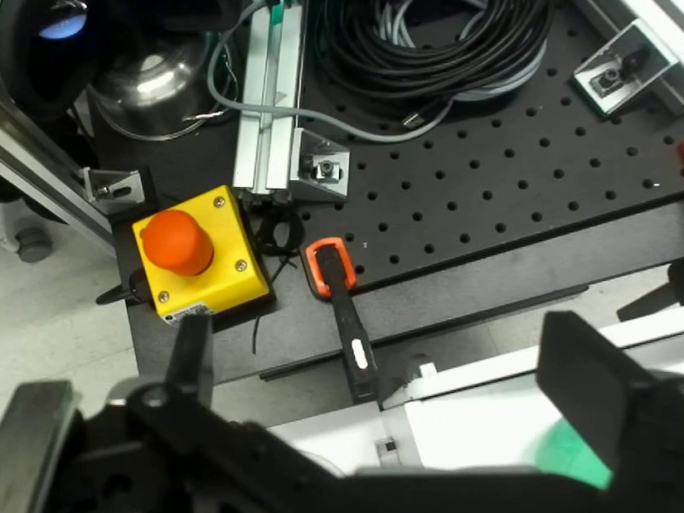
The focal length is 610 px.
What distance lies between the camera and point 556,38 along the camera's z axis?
47.8 cm

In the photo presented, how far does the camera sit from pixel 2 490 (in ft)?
0.275

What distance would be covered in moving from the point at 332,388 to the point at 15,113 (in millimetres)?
886

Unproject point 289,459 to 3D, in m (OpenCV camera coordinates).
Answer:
(-0.008, 0.030, 0.090)

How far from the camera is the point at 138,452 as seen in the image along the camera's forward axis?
0.352 feet

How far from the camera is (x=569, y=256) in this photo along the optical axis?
1.469 ft

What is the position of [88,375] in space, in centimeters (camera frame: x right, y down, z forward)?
(-51.2, 24.0, 117.3)

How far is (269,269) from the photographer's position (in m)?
0.458

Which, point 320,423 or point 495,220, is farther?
point 320,423

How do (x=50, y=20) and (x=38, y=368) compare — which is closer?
(x=50, y=20)

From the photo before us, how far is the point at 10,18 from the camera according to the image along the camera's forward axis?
0.357 meters

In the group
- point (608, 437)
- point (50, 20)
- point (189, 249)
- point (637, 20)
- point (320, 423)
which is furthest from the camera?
point (320, 423)

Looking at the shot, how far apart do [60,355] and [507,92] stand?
3.450 feet

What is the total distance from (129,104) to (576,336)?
402 mm

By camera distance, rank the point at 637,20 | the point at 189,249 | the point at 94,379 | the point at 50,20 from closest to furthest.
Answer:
the point at 189,249
the point at 50,20
the point at 637,20
the point at 94,379

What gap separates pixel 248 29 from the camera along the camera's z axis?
469mm

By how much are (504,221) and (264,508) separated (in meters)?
0.390

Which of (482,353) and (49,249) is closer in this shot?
(482,353)

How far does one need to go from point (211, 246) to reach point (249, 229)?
7.0 cm

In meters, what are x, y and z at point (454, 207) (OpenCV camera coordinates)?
(0.080, -0.035, 0.455)

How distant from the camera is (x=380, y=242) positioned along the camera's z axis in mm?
446

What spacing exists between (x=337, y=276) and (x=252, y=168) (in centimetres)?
9.6

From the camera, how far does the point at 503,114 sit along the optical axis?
467 mm
